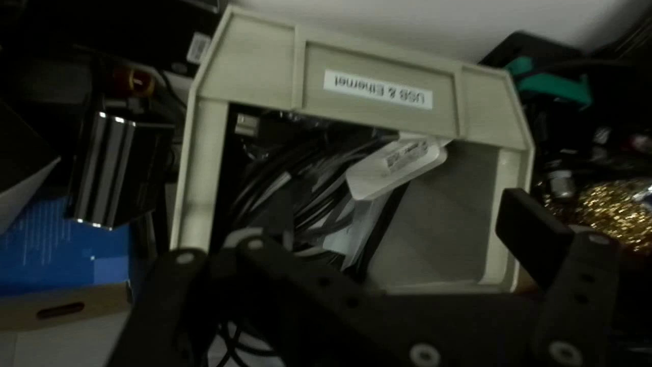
<question>From where this photo was taken, how far away is the spot at pixel [151, 158]? (in inches) Leave out the unit.</question>
<answer>13.4</answer>
<question>Is it the spot at pixel [172, 329] or the spot at pixel [136, 189] that's closer to the camera?</question>
<answer>spot at pixel [172, 329]</answer>
<question>Would you say the spot at pixel [407, 333] or the spot at pixel [27, 90] is farther from the camera?</question>
<answer>spot at pixel [27, 90]</answer>
<question>What's farther from the viewpoint: the spot at pixel [57, 87] or the spot at pixel [147, 80]?</question>
<answer>spot at pixel [147, 80]</answer>
